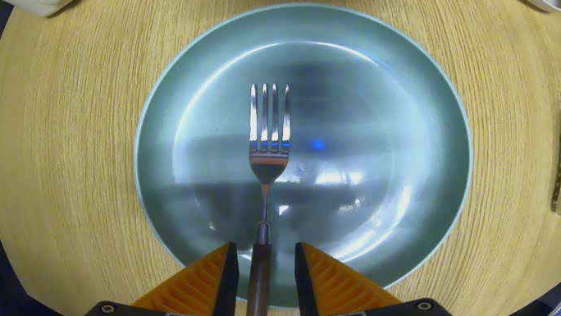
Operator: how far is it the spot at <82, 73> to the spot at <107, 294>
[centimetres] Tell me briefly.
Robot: Roughly 24.9 cm.
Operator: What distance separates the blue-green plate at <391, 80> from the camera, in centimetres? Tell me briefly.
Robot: 15.6 cm.
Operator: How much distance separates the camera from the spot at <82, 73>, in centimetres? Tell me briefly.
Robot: 18.0 cm.
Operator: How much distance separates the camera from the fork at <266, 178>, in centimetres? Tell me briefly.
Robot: Close to 16.5 cm.
